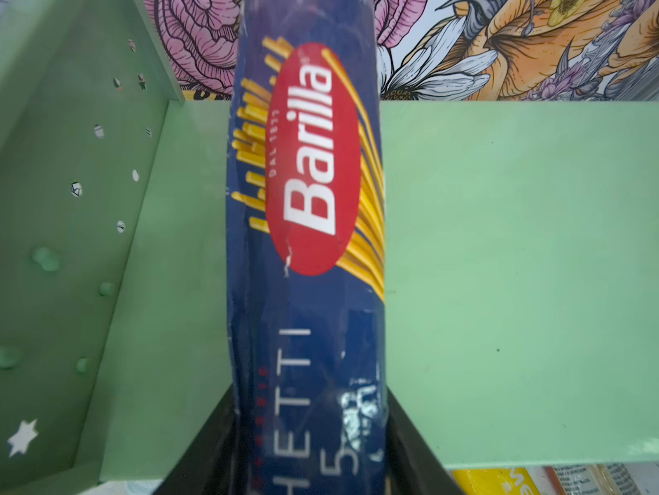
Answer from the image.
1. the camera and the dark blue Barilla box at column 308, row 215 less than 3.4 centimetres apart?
Nope
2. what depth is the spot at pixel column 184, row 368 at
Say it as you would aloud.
Twelve centimetres
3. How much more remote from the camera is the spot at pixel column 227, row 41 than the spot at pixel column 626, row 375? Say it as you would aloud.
Twelve centimetres
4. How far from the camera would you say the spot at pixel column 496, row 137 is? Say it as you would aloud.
Nineteen centimetres
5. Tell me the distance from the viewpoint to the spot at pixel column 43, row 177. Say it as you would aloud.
Nine centimetres
